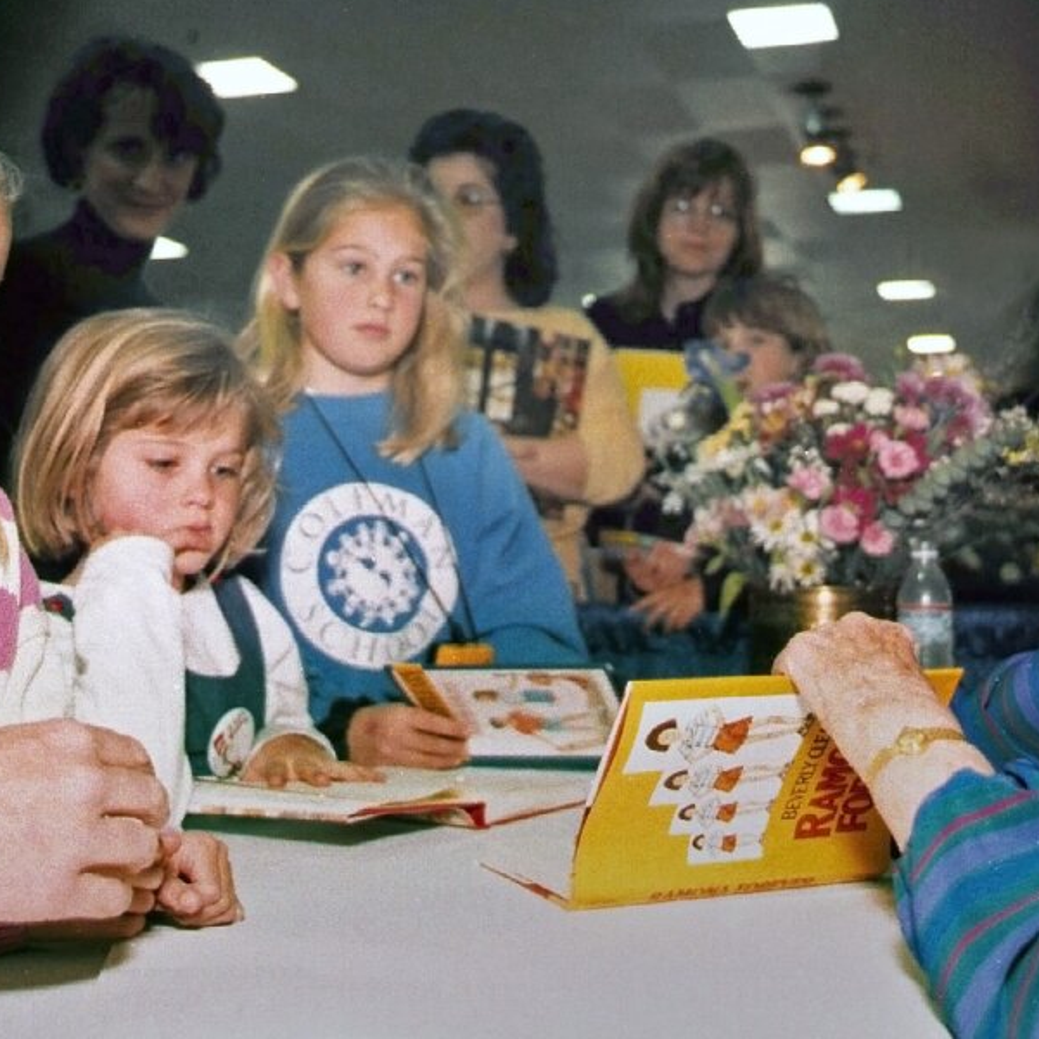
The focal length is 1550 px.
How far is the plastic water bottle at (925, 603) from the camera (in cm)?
254.3
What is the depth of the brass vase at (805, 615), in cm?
245.3
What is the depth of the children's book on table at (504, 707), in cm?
221.9
